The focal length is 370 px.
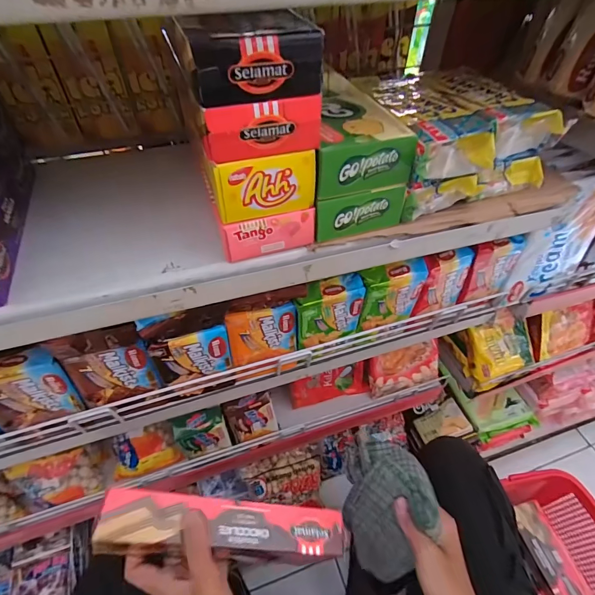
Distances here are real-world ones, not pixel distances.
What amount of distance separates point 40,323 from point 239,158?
0.204m

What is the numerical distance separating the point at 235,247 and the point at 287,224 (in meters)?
0.047

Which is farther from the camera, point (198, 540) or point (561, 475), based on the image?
point (561, 475)

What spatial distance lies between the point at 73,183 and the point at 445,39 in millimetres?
512

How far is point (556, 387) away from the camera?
83.5 centimetres

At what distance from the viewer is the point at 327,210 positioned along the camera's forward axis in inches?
12.06

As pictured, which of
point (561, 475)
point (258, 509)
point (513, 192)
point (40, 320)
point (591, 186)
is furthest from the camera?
point (561, 475)

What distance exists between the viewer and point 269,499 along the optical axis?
712mm

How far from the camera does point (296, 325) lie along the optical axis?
1.387 ft

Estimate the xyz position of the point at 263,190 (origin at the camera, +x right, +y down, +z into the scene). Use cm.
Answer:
(-2.5, -8.0, 27.6)

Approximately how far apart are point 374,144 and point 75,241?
1.243ft

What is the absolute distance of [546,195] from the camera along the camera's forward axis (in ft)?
1.236

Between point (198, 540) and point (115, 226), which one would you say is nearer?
point (198, 540)

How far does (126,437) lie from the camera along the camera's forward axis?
1.889 feet

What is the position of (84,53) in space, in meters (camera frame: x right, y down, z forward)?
(-0.227, -0.260, 0.394)

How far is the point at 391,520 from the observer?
0.416m

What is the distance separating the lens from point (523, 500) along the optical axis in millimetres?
835

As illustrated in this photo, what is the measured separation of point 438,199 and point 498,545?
0.430 meters

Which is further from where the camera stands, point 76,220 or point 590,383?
point 590,383

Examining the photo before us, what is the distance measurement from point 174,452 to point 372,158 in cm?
56.1

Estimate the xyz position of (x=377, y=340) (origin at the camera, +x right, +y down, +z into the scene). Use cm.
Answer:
(10.8, 5.8, 49.8)

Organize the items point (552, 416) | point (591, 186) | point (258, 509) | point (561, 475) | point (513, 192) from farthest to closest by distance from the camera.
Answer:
point (552, 416) → point (561, 475) → point (591, 186) → point (513, 192) → point (258, 509)

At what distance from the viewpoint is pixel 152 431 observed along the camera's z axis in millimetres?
598
